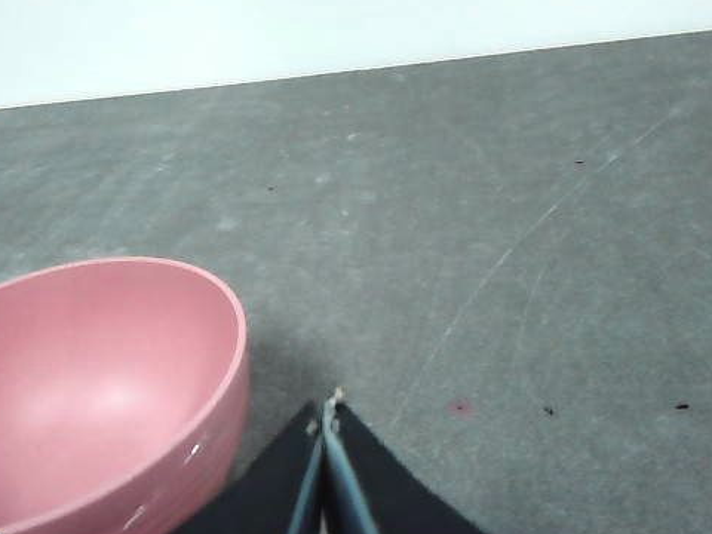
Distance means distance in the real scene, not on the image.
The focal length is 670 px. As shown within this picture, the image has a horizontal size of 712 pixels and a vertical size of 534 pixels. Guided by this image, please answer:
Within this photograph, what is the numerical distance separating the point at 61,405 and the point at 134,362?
35 mm

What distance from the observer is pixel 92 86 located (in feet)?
2.508

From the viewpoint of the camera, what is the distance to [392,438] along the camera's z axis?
28.3 centimetres

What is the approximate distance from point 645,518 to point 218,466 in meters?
0.154

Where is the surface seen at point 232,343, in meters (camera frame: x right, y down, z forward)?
(-0.044, 0.027, 0.236)

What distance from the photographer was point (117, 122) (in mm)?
688

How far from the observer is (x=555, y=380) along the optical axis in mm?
303

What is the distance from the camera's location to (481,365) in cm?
31.5

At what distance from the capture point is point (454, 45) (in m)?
0.722

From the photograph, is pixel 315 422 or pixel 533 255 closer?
pixel 315 422

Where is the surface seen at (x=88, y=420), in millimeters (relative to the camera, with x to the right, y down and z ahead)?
(-116, 67, 284)

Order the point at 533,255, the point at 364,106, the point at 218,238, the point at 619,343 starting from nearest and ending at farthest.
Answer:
the point at 619,343
the point at 533,255
the point at 218,238
the point at 364,106

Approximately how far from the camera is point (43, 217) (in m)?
0.511

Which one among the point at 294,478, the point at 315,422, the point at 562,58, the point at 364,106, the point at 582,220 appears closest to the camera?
the point at 294,478

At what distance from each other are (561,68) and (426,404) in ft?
1.520

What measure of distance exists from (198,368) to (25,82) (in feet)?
2.105

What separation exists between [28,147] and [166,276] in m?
0.469

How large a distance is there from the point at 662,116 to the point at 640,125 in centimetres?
2.4

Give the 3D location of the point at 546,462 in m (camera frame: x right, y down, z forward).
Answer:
(0.075, 0.077, 0.265)

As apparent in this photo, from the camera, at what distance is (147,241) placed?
1.503ft

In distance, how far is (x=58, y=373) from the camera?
0.284 meters

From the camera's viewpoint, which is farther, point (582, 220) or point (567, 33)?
point (567, 33)

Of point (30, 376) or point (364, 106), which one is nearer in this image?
point (30, 376)
